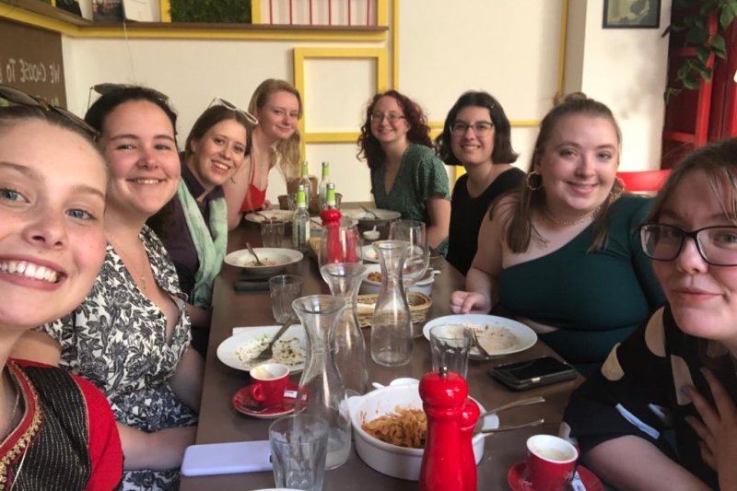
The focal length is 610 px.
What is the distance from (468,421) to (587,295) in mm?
913

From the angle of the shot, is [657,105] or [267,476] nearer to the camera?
[267,476]

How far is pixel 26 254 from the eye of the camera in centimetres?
83

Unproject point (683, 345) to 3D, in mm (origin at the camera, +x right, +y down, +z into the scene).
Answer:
(521, 166, 1010)

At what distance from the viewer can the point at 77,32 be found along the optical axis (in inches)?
152

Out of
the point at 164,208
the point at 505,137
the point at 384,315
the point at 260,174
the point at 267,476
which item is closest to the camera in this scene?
the point at 267,476

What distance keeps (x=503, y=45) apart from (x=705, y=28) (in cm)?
124

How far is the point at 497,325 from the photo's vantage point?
149 centimetres

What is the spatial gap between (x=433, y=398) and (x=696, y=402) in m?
0.51

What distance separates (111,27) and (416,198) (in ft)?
7.72

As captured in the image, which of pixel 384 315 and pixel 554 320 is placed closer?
pixel 384 315

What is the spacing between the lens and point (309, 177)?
11.2 ft

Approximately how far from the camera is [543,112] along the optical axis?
446 centimetres

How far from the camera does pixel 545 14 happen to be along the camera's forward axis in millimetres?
4258

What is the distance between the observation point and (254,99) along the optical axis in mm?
3408

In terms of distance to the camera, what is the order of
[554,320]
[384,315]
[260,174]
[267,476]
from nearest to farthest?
[267,476]
[384,315]
[554,320]
[260,174]

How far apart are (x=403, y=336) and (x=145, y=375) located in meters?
0.65

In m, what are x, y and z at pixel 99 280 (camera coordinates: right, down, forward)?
(-0.59, 0.08, 1.33)

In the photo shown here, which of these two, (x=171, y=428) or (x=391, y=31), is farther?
(x=391, y=31)

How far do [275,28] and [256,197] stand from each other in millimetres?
1354

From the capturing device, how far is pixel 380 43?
13.7 ft

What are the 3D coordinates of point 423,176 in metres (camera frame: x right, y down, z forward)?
(0.27, -0.34, 3.01)

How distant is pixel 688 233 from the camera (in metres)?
0.90
